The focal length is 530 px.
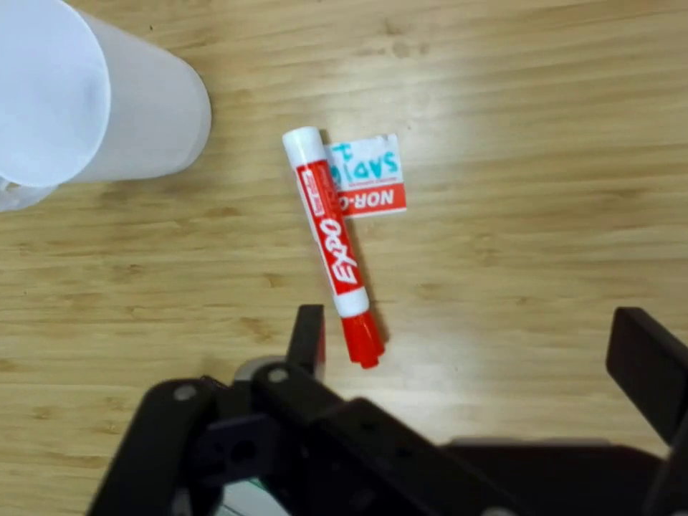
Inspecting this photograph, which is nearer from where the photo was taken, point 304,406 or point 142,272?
point 304,406

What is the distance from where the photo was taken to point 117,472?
8.8 centimetres

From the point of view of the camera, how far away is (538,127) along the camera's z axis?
241 mm

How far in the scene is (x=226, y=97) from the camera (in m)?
0.278

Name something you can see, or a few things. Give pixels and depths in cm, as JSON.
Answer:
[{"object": "red EXPO marker", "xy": [330, 236], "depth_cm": 25.7}, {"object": "paper label", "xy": [378, 175], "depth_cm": 26.4}, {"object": "white mug", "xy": [146, 110], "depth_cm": 22.2}]

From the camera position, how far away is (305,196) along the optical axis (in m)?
0.257

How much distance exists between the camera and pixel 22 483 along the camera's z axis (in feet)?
1.157

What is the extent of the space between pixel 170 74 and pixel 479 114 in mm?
143

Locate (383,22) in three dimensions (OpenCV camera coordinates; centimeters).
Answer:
(1.9, -11.3, 25.1)

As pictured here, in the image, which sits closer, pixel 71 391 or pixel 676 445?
pixel 676 445

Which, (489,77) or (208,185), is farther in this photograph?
(208,185)

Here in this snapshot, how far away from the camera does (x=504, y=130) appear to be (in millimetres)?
245

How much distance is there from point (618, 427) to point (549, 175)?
0.426 feet

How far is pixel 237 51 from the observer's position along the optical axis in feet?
0.893

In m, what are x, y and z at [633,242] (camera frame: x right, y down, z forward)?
(0.135, -0.007, 0.239)

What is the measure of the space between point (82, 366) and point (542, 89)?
0.988ft

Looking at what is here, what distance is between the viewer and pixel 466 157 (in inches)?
9.92

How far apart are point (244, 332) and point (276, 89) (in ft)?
0.431
